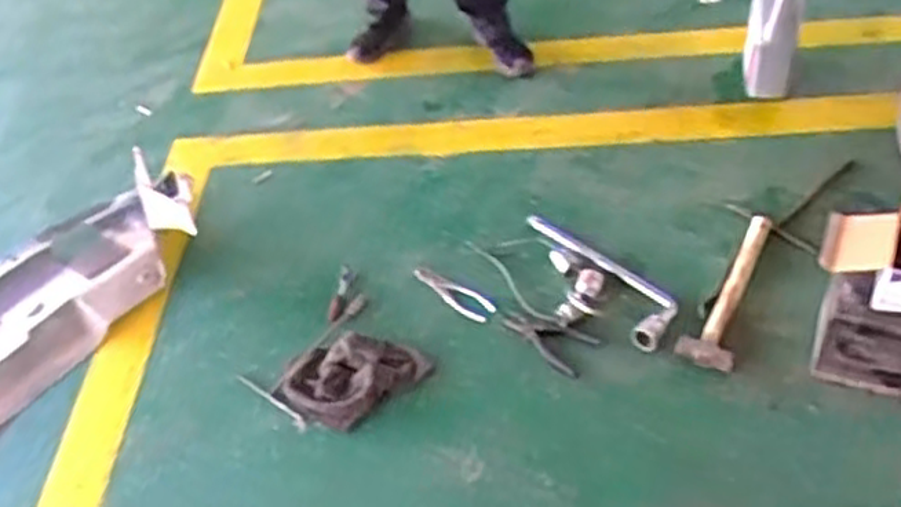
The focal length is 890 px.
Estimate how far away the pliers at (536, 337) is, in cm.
174.0
